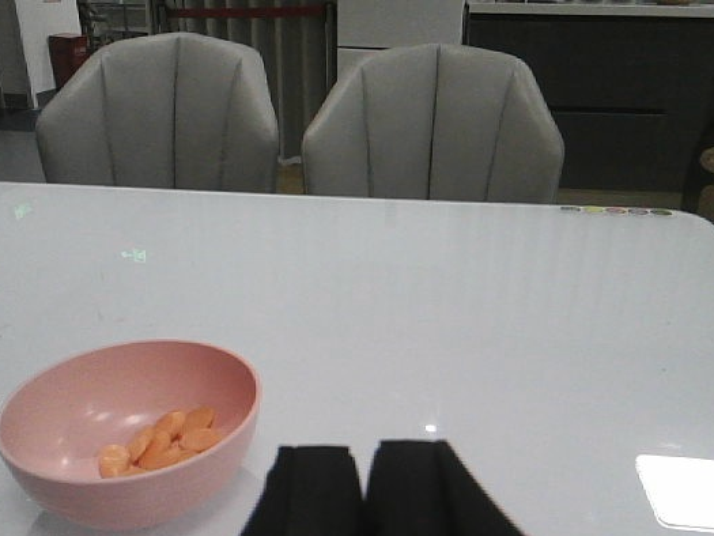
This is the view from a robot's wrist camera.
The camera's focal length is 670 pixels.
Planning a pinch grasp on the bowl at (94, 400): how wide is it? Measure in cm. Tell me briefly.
The bowl at (94, 400) is roughly 12.3 centimeters across.
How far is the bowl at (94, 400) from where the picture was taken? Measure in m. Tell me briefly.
In camera coordinates, the bowl at (94, 400) has a depth of 0.396 meters.
